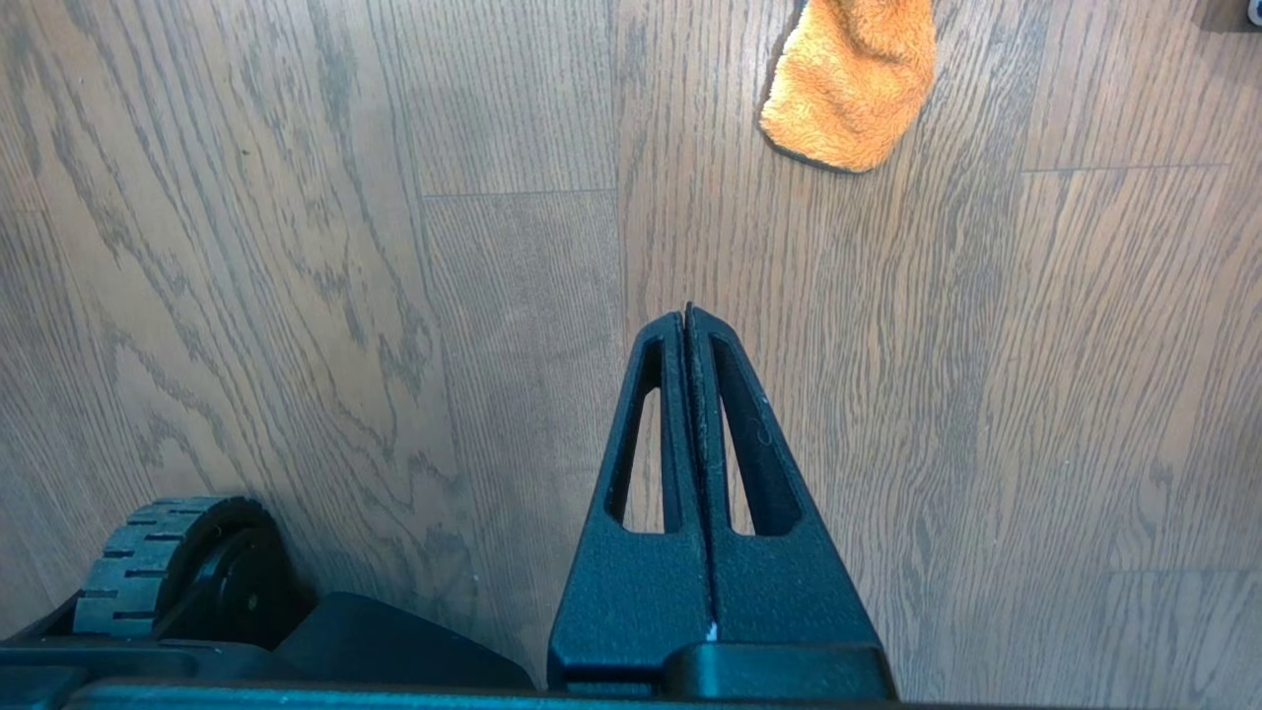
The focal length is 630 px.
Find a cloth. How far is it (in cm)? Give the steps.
Pixel: (852, 82)
Endpoints: (783, 53), (925, 98)
Size in the image = √((925 - 783)² + (98 - 53)²) = 149 px
True size ≈ 8.3 cm
Depth = focal length · true size / size in the image = 630 · 8.3 / 149 = 35.1 cm
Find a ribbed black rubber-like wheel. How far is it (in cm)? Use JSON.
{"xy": [155, 550], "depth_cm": 39.3}
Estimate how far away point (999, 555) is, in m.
0.499
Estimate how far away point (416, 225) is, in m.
0.411
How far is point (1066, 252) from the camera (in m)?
0.412
